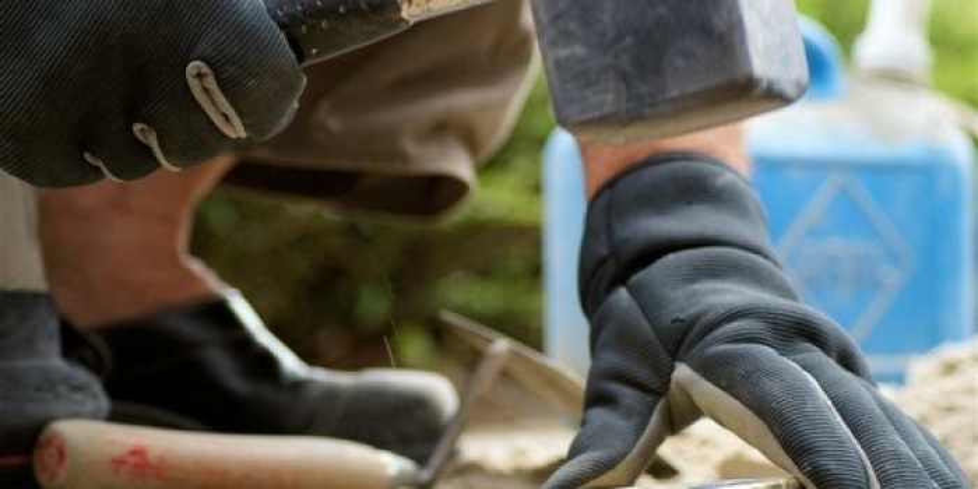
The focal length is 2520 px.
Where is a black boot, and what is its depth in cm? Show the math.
Pixel: (256, 382)
Opposite edges: (66, 342), (449, 418)
Size in the image = √((449 - 66)² + (418 - 342)²) = 390 px
Actual size ≈ 23.4 cm
Depth = focal length × actual size / size in the image = 2520 × 23.4 / 390 = 151.2 cm
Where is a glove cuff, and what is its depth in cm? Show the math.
Pixel: (665, 220)
Opposite edges: (581, 250), (752, 189)
Size in the image = √((752 - 581)² + (250 - 189)²) = 182 px
Actual size ≈ 9.0 cm
Depth = focal length × actual size / size in the image = 2520 × 9.0 / 182 = 124.6 cm
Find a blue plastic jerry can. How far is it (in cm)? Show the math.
Pixel: (827, 211)
Opposite edges: (546, 236), (970, 199)
Size in the image = √((970 - 546)² + (236 - 199)²) = 426 px
Actual size ≈ 33.4 cm
Depth = focal length × actual size / size in the image = 2520 × 33.4 / 426 = 197.6 cm
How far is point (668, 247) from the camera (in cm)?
121.7
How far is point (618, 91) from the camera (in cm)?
109.9
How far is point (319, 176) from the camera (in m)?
1.619
